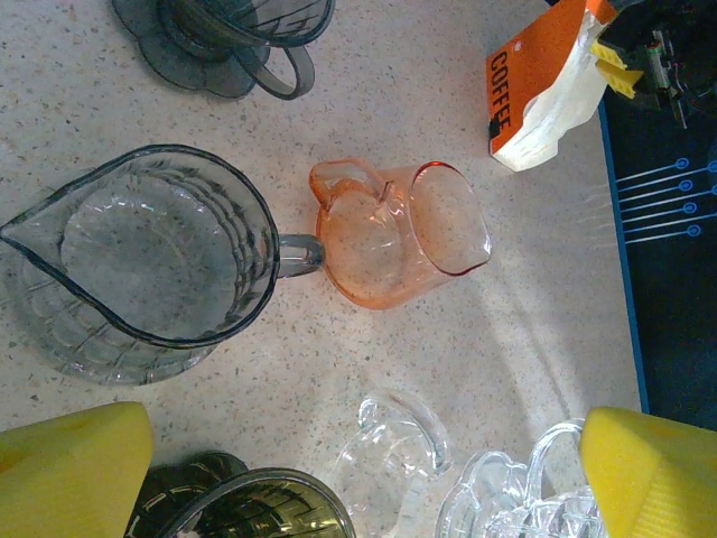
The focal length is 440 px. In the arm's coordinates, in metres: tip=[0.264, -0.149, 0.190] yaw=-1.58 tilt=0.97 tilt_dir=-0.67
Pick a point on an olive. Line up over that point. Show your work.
Olive: pixel (247, 510)
Spot straight below the gripper: (136, 394)
Offset right in the picture ≈ 0.044 m
Offset up in the picture ≈ -0.054 m
Picture right, in the arm's axes = (cos(yaw), sin(yaw)) = (cos(-1.58), sin(-1.58)) = (-0.009, -1.000)
Picture up, in the arm's axes = (-sin(yaw), cos(yaw)) = (1.000, -0.009)
Move = offset right × picture right + offset up × picture up = 0.044 × (-0.009, -1.000) + (-0.054) × (1.000, -0.009) = (-0.054, -0.044) m
Goal = tip + move = (0.264, -0.149) + (-0.054, -0.044) = (0.210, -0.193) m
Length of the move = √((-0.054)² + (-0.044)²) = 0.070 m
Lined up to begin with (within 0.02 m)? 0.070 ≥ 0.02, so no
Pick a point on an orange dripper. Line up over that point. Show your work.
Orange dripper: pixel (392, 235)
Spot straight below the gripper: (136, 394)
Offset right in the picture ≈ 0.116 m
Offset up in the picture ≈ 0.093 m
Picture right, in the arm's axes = (cos(yaw), sin(yaw)) = (cos(-1.58), sin(-1.58)) = (-0.009, -1.000)
Picture up, in the arm's axes = (-sin(yaw), cos(yaw)) = (1.000, -0.009)
Move = offset right × picture right + offset up × picture up = 0.116 × (-0.009, -1.000) + 0.093 × (1.000, -0.009) = (0.092, -0.117) m
Goal = tip + move = (0.264, -0.149) + (0.092, -0.117) = (0.356, -0.266) m
Length of the move = √(0.092² + (-0.117)²) = 0.149 m
Lined up to begin with (within 0.02 m)? 0.149 ≥ 0.02, so no
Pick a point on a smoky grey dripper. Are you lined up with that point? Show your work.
Smoky grey dripper: pixel (202, 65)
Spot straight below the gripper: (136, 394)
Offset right in the picture ≈ 0.012 m
Offset up in the picture ≈ 0.198 m
Picture right, in the arm's axes = (cos(yaw), sin(yaw)) = (cos(-1.58), sin(-1.58)) = (-0.009, -1.000)
Picture up, in the arm's axes = (-sin(yaw), cos(yaw)) = (1.000, -0.009)
Move = offset right × picture right + offset up × picture up = 0.012 × (-0.009, -1.000) + 0.198 × (1.000, -0.009) = (0.198, -0.014) m
Goal = tip + move = (0.264, -0.149) + (0.198, -0.014) = (0.462, -0.163) m
Length of the move = √(0.198² + (-0.014)²) = 0.198 m
Lined up (within 0.02 m)? 0.198 ≥ 0.02, so no
